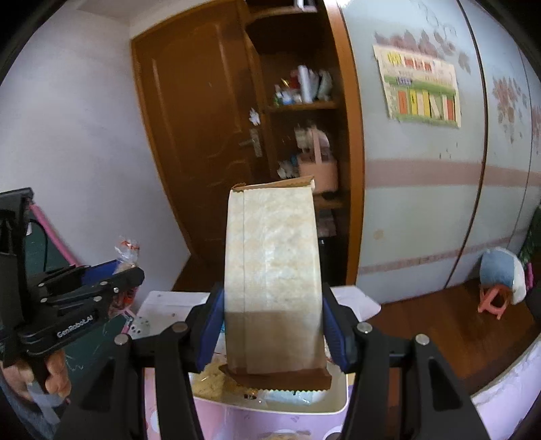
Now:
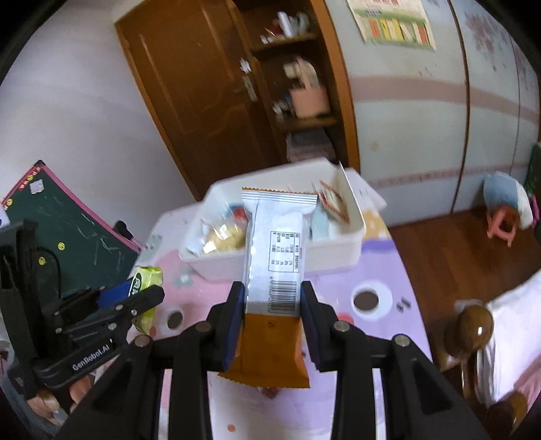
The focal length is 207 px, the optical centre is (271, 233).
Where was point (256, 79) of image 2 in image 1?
[264, 134]
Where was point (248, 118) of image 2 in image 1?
[250, 174]
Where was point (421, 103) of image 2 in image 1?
[434, 187]
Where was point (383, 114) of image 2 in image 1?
[394, 201]
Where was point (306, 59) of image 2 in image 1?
[321, 128]
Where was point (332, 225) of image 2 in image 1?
hidden
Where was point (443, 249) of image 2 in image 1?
[431, 328]
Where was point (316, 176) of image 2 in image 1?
hidden
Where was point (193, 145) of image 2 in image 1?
[191, 193]
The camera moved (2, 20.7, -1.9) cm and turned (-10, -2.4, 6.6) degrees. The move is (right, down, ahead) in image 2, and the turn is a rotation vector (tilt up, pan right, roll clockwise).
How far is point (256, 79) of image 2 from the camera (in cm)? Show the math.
Same point in image 1: (264, 134)
Lens distortion: too large to triangulate
Depth ≈ 111.4 cm
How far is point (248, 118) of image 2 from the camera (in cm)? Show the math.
Same point in image 1: (250, 174)
Lens distortion: too large to triangulate
Depth ≈ 133.4 cm
